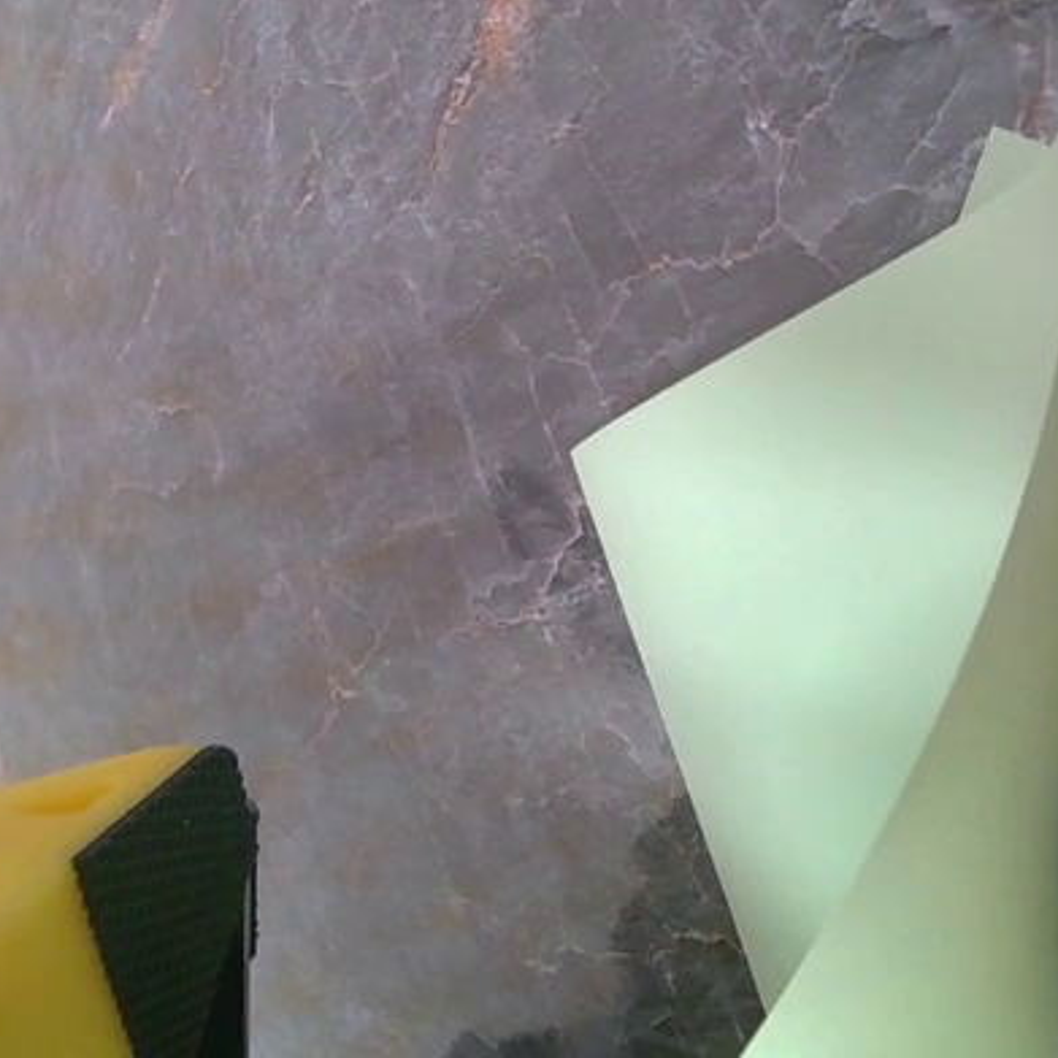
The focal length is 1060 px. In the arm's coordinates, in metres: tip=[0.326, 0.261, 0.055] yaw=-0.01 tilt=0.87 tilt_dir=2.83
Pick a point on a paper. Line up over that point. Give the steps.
Paper: pixel (840, 518)
Where the gripper would land: (873, 688)
Error right in the image ~ -0.007 m
Error up in the image ~ 0.017 m
Image right, in the arm's axes = (cos(yaw), sin(yaw)) = (cos(-0.01), sin(-0.01)) = (1.000, -0.010)
Image up, in the arm's axes = (-sin(yaw), cos(yaw)) = (0.010, 1.000)
Move = error right * image right + error up * image up = -0.007 * (1.000, -0.010) + 0.017 * (0.010, 1.000) = (-0.007, 0.017) m
Goal = tip + move = (0.326, 0.261) + (-0.007, 0.017) = (0.319, 0.278) m
Length of the move = sqrt((-0.007)**2 + 0.017**2) = 0.018 m
Lined up already (within 0.02 m)? 0.018 < 0.02, so yes
